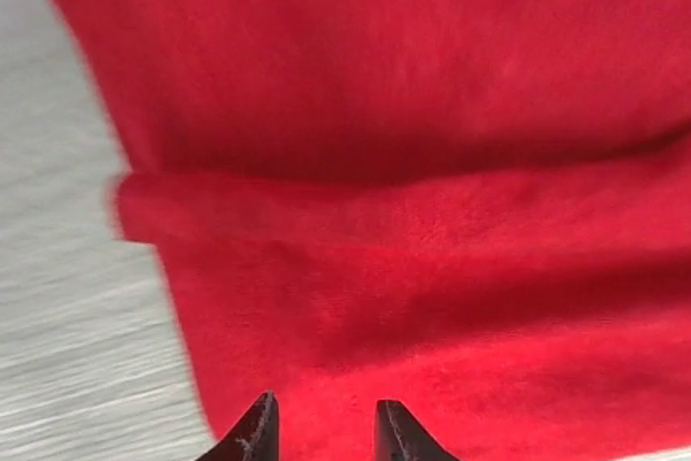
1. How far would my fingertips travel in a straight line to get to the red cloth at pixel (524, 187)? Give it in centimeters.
7.6 centimeters
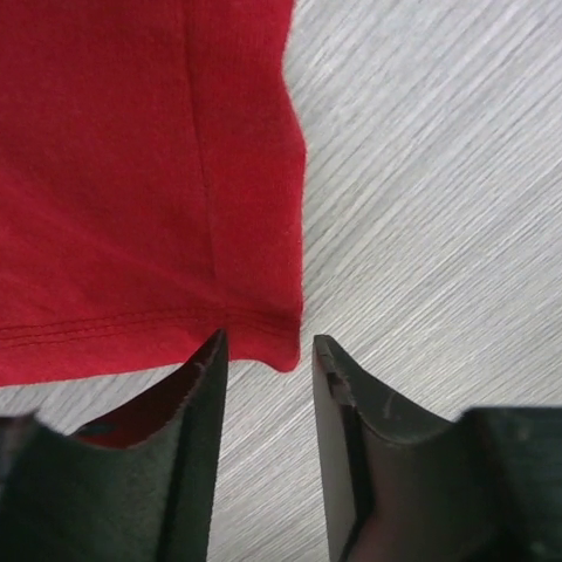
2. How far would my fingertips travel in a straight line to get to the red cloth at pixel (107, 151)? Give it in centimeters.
7.4 centimeters
